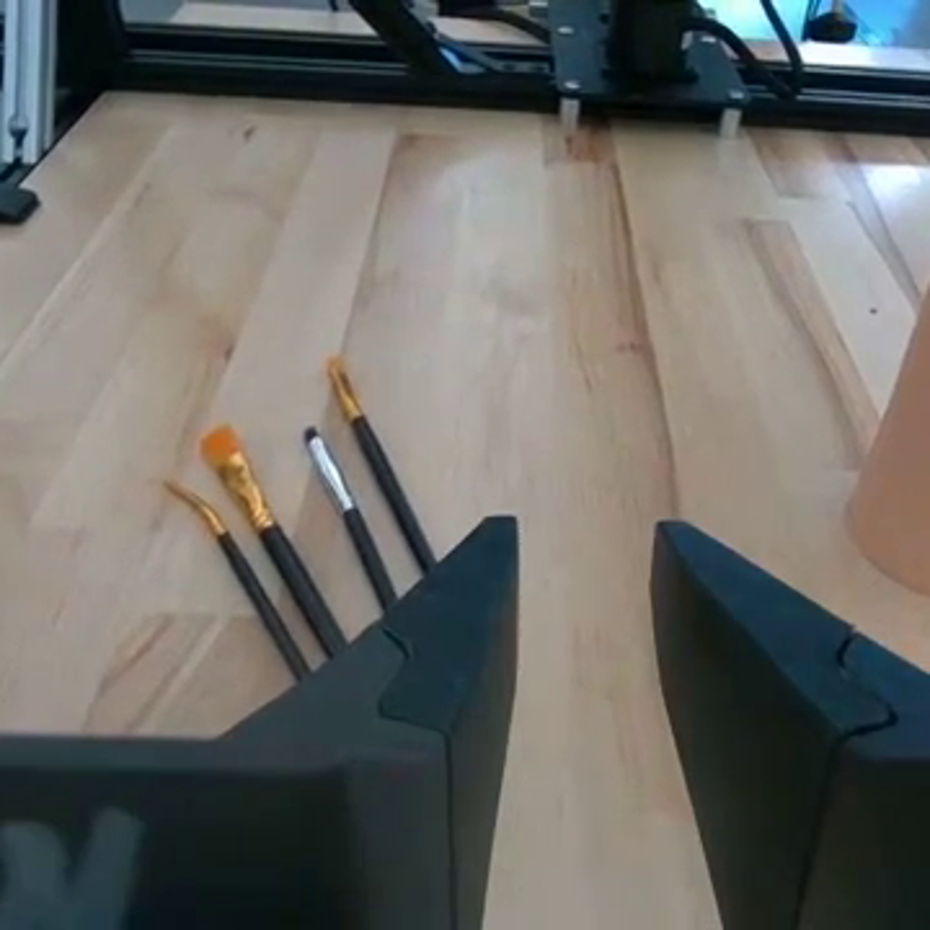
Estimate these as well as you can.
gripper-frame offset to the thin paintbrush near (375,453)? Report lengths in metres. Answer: 0.066 metres to the left, 0.051 metres down, 0.203 metres forward
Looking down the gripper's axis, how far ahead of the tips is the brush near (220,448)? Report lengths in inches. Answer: 7.8 inches
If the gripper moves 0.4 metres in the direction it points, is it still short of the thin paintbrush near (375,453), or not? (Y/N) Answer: N
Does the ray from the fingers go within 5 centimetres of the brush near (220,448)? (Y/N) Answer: N
